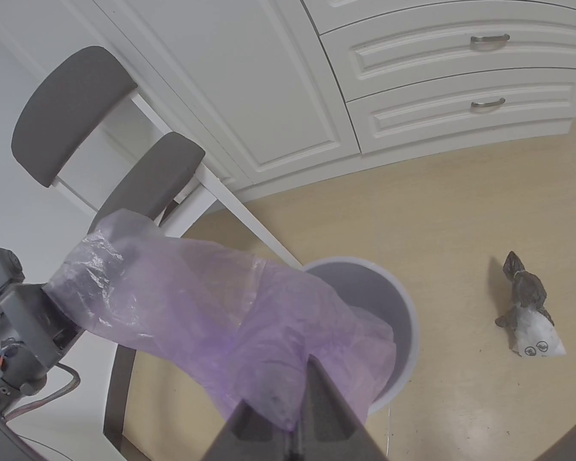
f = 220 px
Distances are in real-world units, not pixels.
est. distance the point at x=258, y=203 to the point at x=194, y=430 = 836 mm.
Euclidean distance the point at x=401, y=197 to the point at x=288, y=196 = 404 mm.
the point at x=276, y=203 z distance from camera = 851 mm.
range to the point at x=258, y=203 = 901 mm.
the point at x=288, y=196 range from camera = 840 mm.
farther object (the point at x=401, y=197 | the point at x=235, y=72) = The point at x=401, y=197.
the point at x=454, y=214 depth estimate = 504 mm.
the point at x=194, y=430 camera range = 484 mm.
